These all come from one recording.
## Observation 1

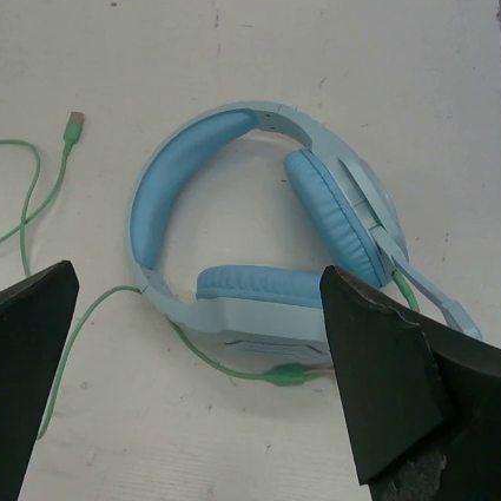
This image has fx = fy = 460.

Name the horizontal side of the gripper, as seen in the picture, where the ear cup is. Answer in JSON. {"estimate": "right"}
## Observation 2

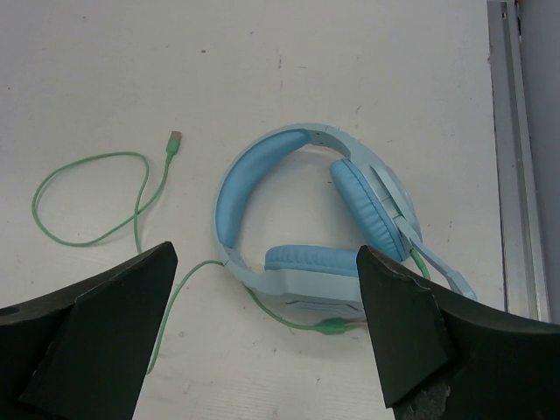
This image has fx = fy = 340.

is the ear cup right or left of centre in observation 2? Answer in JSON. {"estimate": "right"}
